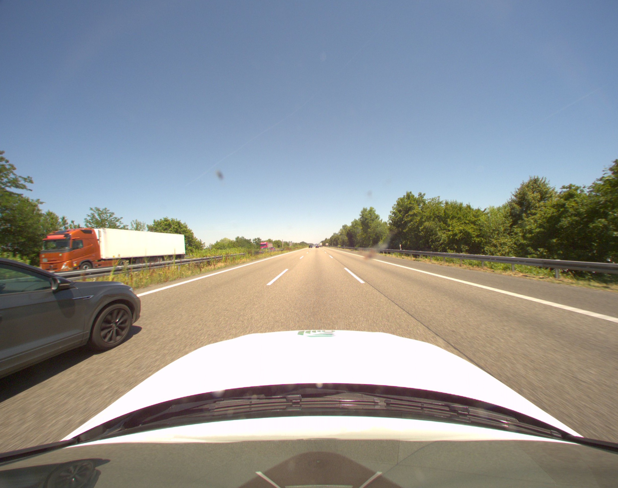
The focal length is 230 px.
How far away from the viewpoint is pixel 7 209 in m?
24.6

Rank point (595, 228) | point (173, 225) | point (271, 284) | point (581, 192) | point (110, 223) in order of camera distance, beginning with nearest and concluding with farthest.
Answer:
point (271, 284)
point (595, 228)
point (581, 192)
point (110, 223)
point (173, 225)

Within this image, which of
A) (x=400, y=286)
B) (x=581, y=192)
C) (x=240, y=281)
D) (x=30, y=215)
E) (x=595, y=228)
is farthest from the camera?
(x=30, y=215)

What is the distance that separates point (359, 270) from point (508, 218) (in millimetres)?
18469

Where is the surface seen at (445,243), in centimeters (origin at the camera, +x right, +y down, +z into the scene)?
(1340, 9, 2350)

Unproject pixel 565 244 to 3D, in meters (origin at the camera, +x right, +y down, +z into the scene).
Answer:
(15.42, 0.10, 14.12)

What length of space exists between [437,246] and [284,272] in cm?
1887

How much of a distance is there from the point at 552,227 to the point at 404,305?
15.7m

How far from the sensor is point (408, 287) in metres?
7.97

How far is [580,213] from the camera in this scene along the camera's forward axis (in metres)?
12.9

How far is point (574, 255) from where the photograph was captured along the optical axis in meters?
12.6

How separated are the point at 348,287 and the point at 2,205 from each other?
36.6 metres

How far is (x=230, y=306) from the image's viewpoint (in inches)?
226

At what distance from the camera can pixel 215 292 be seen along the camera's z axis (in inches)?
299

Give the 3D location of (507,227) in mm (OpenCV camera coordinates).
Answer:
(17473, -1324, 20789)

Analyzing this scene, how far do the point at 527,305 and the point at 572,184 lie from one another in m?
16.9

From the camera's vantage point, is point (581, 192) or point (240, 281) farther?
point (581, 192)

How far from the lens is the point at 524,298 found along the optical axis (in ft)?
19.9

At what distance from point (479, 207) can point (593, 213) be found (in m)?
14.7

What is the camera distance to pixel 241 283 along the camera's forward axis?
9413 mm

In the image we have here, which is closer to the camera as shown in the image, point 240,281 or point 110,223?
point 240,281

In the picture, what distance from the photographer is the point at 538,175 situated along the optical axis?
2139 centimetres

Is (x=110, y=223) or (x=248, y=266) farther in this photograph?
(x=110, y=223)
